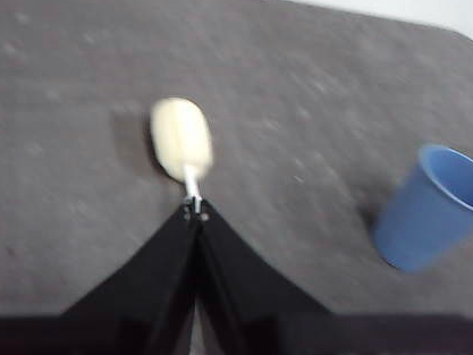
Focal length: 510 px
The estimated depth of the brush at column 182, row 137 from the camera is 44.2 cm.
To bring the tool in line with the cup at column 439, row 205, nudge it right.
I need to move sideways to line up with the brush at column 182, row 137, and the move is 1.2 cm left.
